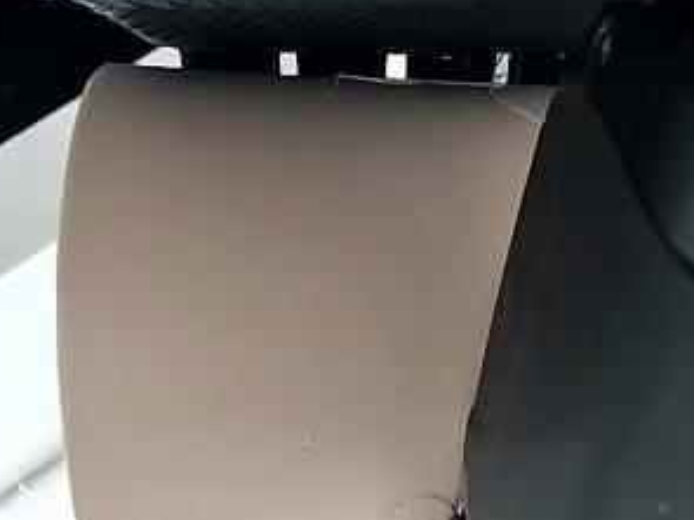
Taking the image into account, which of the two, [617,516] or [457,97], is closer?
[617,516]

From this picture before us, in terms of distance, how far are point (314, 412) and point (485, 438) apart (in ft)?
0.093

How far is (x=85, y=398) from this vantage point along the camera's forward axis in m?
0.103

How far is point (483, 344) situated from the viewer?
0.097 meters

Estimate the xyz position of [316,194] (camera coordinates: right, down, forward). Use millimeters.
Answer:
(-4, -9, 101)

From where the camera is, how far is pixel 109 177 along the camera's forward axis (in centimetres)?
10.1

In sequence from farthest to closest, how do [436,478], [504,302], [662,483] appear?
[436,478] > [504,302] > [662,483]

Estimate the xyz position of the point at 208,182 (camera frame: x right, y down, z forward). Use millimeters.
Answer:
(-19, -11, 101)

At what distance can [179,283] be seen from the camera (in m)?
0.102

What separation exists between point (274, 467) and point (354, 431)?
0.013m

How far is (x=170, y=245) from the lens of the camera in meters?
0.101

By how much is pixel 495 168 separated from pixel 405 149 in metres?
0.013

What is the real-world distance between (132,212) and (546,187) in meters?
0.058

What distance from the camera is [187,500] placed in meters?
0.109

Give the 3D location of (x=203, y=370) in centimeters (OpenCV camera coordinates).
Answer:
(-2.0, 1.5, 10.4)

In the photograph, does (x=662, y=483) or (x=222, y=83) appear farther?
(x=222, y=83)

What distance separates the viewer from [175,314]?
10.2 centimetres

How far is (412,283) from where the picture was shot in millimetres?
99

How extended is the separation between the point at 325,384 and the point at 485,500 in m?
0.029

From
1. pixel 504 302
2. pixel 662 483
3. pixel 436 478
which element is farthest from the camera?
pixel 436 478

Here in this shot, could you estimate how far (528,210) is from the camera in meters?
0.075

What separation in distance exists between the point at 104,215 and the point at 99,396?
0.081 ft
